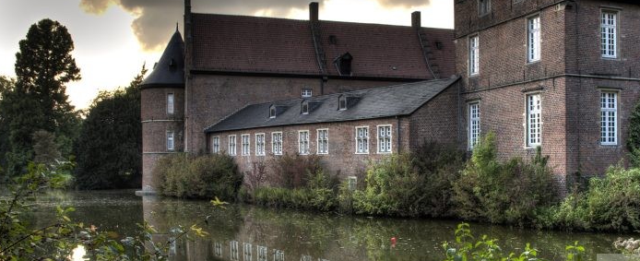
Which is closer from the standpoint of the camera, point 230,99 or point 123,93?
point 230,99

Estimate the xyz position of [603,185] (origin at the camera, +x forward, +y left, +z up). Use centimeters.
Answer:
(1969, -798, -156)

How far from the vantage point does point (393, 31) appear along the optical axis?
47.8m

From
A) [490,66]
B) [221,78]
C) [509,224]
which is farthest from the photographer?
[221,78]

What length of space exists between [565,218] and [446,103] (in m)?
8.53

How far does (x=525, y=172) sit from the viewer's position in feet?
68.9

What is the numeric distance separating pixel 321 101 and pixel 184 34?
12281mm

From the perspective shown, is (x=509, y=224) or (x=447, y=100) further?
(x=447, y=100)

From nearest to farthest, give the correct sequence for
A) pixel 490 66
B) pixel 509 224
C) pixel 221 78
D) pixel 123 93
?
pixel 509 224
pixel 490 66
pixel 221 78
pixel 123 93

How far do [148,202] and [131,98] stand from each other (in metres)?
20.5

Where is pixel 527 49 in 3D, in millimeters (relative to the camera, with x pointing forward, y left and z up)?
(23159, -6834, 2679)

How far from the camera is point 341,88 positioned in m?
43.9

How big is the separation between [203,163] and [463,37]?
16076mm

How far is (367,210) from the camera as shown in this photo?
24747 millimetres

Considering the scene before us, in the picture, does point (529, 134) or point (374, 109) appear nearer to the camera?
point (529, 134)

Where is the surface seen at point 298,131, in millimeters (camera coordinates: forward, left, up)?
(32830, 992, -41)

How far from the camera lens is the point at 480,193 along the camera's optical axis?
69.6 feet

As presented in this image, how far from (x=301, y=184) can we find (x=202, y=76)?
48.2 ft

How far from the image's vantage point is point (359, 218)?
24.4m

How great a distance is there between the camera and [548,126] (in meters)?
22.0

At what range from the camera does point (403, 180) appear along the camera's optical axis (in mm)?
23480

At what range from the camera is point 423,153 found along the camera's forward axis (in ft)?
81.5

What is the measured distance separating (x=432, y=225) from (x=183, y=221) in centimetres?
794
